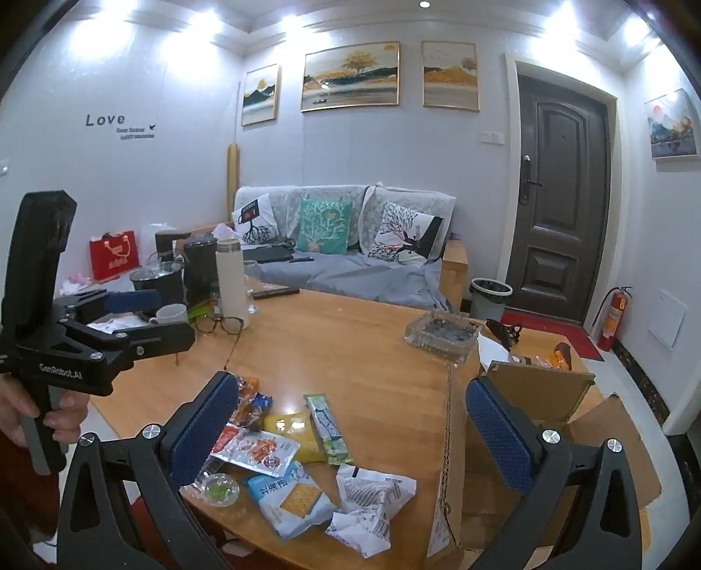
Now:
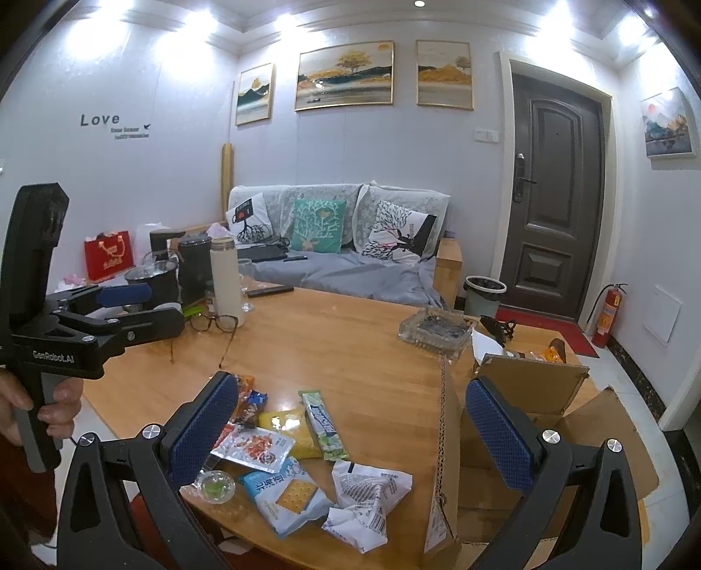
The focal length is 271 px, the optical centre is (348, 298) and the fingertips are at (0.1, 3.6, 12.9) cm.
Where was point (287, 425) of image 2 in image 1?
[291, 429]
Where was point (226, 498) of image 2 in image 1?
[230, 501]
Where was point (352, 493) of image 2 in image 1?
[356, 498]
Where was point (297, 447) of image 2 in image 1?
[302, 451]
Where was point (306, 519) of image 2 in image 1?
[310, 524]
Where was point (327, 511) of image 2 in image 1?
[330, 516]
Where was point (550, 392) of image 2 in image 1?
[556, 398]
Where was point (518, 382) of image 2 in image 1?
[524, 389]
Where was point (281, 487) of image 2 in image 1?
[285, 491]
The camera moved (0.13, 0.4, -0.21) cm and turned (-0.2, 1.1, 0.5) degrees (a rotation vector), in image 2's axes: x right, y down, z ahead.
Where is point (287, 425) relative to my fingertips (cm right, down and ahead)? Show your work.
In image 1: (291, 429)
Lens distortion: too large to triangulate
Depth by eye ≈ 33.5 cm
Right of the camera ≈ -8.5 cm
Down from the camera ≈ 17.4 cm
Offset = (right, down, depth) − fingertips = (-8.5, 17.4, 33.5) − (0.1, 3.6, 12.9) = (-8.6, 13.8, 20.6) cm
Is that point where the fingertips would close? no
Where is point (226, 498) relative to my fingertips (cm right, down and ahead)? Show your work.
In image 1: (230, 501)
Lens distortion: too large to triangulate
Depth by eye ≈ 21.2 cm
Right of the camera ≈ -13.3 cm
Down from the camera ≈ 21.7 cm
Offset = (right, down, depth) − fingertips = (-13.3, 21.7, 21.2) − (0.1, 3.6, 12.9) = (-13.4, 18.1, 8.3) cm
Is that point where the fingertips would close? no
